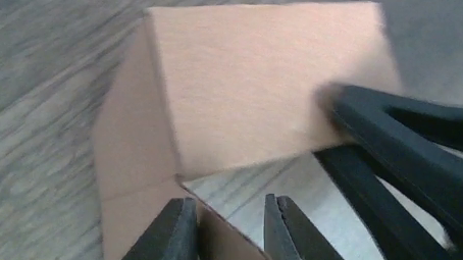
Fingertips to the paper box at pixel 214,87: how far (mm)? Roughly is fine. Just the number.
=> 40
